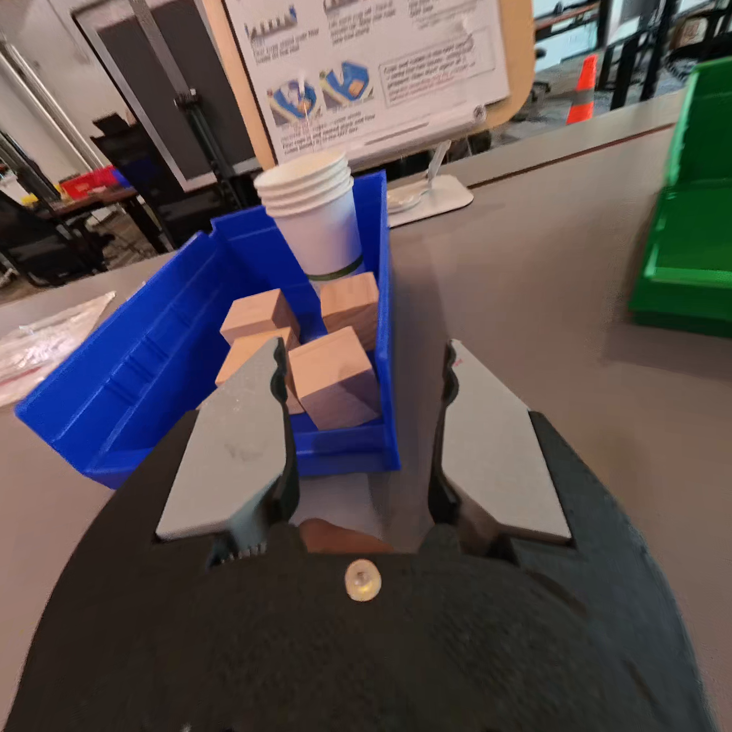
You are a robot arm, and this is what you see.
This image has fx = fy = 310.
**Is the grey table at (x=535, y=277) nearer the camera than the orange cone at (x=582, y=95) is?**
yes

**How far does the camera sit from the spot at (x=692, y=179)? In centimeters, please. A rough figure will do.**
34 centimeters

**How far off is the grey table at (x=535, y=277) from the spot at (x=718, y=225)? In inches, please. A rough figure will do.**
7 inches

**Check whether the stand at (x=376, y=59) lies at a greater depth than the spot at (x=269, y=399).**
yes

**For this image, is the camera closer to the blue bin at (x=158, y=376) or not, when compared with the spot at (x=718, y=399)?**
no

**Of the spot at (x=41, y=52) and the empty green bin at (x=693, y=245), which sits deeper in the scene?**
the spot at (x=41, y=52)

